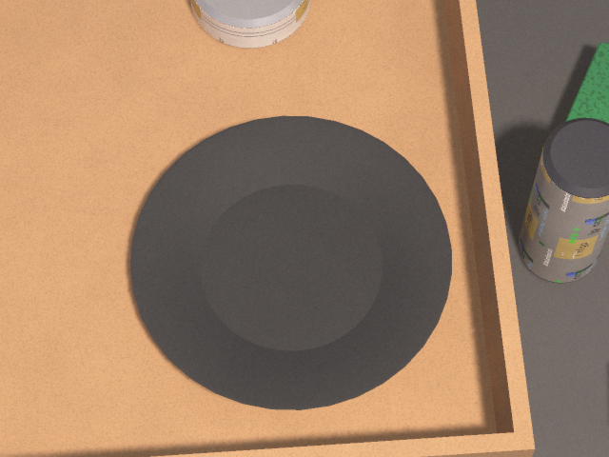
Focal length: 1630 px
A string stretched from the surface at 99,189 to the plate at 291,263 would measure 14.0 cm.
The distance separating the can at 568,203 and the surface at 67,430 is roughly 34.1 cm.
Relative to the camera, the plate at 291,263 sits at a depth of 106.4 cm.
From the lens, the surface at 234,401 is about 102.8 cm away.
